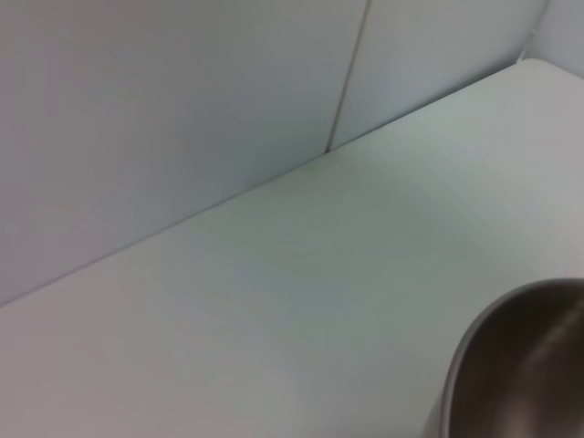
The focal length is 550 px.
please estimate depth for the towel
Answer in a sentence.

I don't see any towel in this image.

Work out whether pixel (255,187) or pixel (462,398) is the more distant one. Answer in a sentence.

Given pixel (255,187) and pixel (462,398), the farther one from the lens is pixel (255,187).

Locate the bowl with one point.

(520,364)

